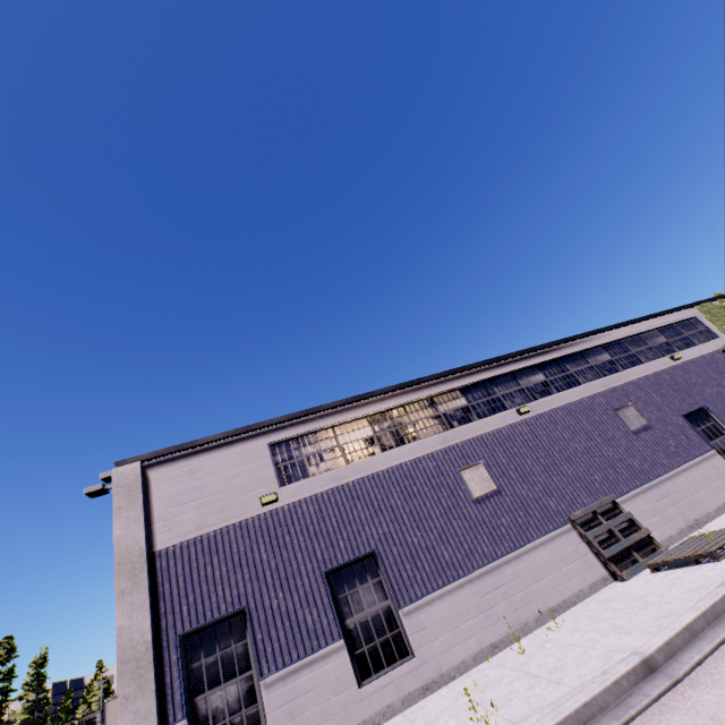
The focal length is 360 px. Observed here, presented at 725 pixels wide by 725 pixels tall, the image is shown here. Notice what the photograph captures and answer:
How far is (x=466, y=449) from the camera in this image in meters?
12.3

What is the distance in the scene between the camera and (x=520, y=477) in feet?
39.1

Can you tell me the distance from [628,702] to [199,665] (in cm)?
830

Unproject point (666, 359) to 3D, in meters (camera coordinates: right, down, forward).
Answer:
(13.74, -0.13, 16.38)

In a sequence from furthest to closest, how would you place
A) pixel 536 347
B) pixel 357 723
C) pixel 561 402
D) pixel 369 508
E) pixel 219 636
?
pixel 536 347 → pixel 561 402 → pixel 369 508 → pixel 219 636 → pixel 357 723

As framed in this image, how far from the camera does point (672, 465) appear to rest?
42.8 ft

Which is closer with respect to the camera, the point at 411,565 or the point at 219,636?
the point at 219,636

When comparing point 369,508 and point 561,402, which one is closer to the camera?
point 369,508

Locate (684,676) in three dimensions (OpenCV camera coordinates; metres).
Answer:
(4.48, 4.37, 5.04)

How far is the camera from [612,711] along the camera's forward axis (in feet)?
16.1

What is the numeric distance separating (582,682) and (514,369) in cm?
1066

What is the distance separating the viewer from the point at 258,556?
31.2ft

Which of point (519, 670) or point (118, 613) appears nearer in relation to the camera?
point (519, 670)

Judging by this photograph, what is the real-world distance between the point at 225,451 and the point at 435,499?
6.57 m

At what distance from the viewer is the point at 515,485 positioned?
1173 centimetres

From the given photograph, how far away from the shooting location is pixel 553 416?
13.6 m

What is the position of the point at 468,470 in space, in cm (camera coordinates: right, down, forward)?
(344, 352, 1178)

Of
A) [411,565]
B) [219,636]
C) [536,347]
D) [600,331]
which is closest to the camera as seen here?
[219,636]

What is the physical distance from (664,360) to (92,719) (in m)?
83.2

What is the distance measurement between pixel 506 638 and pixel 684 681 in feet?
16.6

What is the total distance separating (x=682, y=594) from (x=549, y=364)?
31.3 ft

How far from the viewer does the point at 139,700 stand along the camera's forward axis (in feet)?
24.6

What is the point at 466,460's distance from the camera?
1201 centimetres
